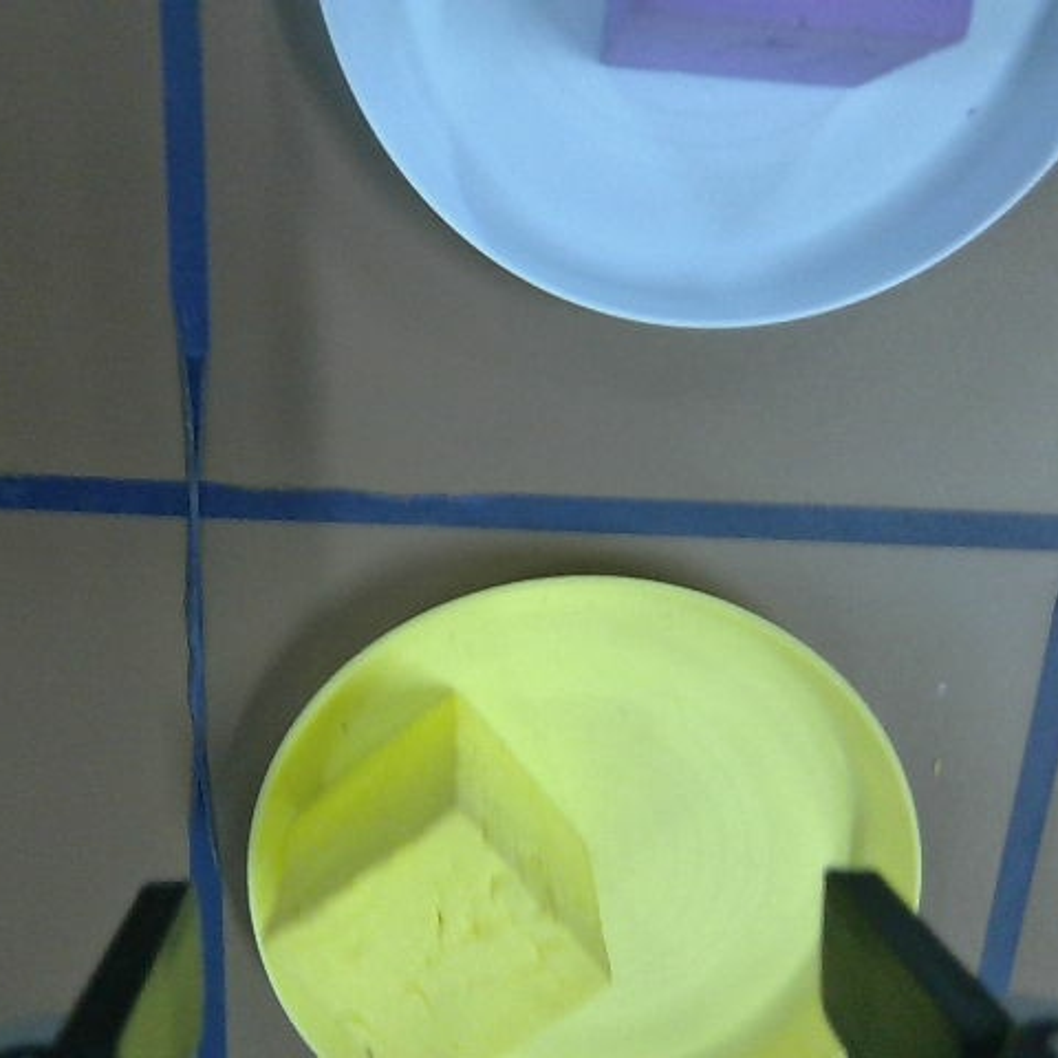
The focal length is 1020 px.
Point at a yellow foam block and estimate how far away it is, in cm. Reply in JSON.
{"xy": [437, 904], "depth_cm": 25.5}
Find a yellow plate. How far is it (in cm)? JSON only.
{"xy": [713, 816], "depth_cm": 31.8}
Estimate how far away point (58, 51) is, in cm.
26.4
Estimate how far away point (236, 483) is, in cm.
29.5
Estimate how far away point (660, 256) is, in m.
0.269
